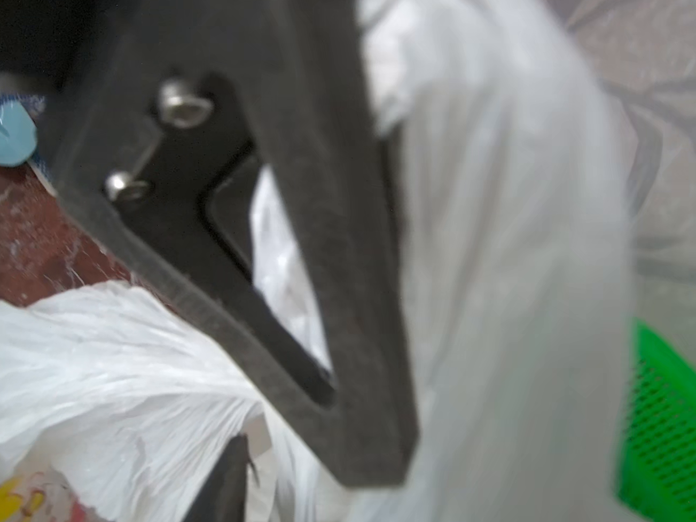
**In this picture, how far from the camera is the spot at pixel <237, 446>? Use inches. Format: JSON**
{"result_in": 3.4}

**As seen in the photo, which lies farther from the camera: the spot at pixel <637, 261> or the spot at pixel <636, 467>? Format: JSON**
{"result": "spot at pixel <637, 261>"}

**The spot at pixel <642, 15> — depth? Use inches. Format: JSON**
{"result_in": 15.0}

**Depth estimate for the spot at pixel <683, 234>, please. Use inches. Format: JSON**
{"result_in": 16.6}

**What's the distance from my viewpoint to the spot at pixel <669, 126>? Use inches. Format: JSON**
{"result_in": 15.6}

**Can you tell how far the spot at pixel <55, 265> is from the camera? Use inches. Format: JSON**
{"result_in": 12.4}

